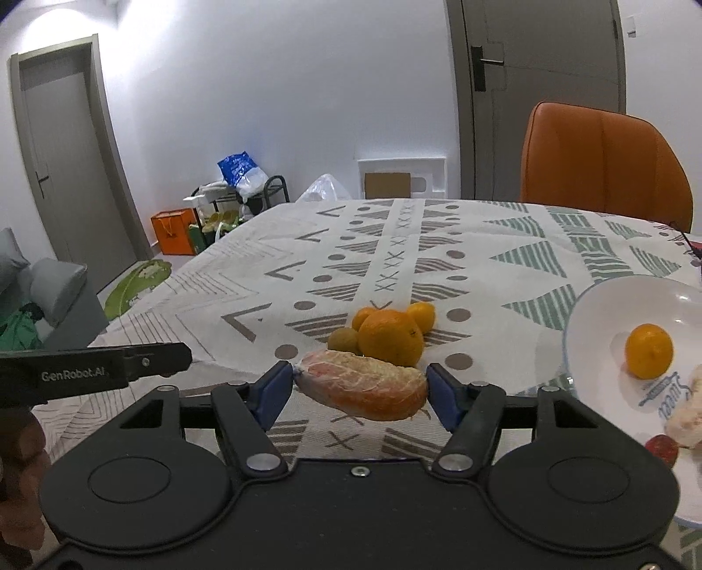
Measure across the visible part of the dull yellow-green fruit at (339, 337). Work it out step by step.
Physical size ≈ 2.1 cm
Opposite edges: (328, 336), (358, 341)
Size in pixels = √((358 − 328)² + (341 − 336)²) = 30 px
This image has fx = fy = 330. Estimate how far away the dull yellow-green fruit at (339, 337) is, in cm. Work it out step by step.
Depth = focal length × physical size ÷ size in pixels = 330 × 2.1 ÷ 30 = 23.1 cm
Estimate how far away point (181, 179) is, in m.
2.06
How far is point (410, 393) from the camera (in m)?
0.12
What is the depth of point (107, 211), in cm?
199.2
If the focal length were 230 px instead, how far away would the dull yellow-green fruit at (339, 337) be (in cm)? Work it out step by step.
Depth = focal length × physical size ÷ size in pixels = 230 × 2.1 ÷ 30 = 16.1 cm
